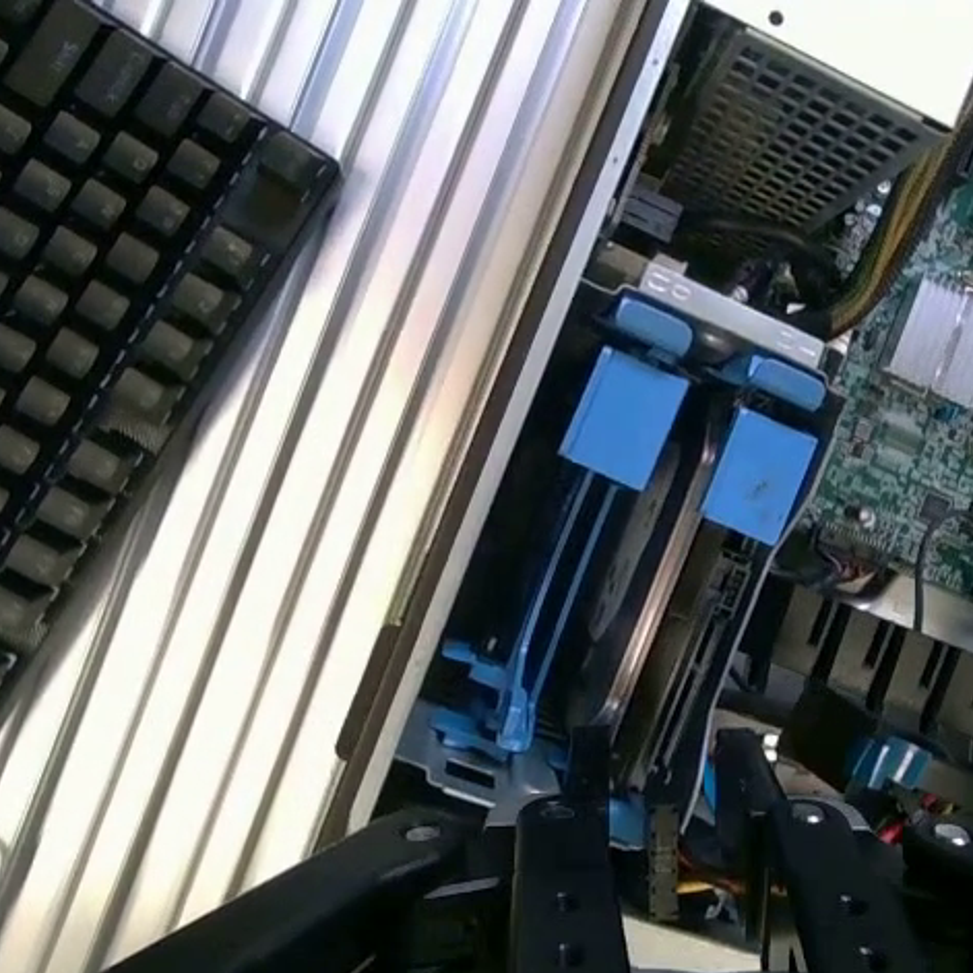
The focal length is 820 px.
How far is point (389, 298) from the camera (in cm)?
32.5
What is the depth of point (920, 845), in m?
0.099
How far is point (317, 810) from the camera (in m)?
0.333
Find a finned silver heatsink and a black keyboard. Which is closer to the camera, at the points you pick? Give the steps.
Finned silver heatsink: at (957, 329), depth ≈ 32.8 cm
Black keyboard: at (131, 211), depth ≈ 27.9 cm
Comparison: 27.9 < 32.8
Closer: black keyboard
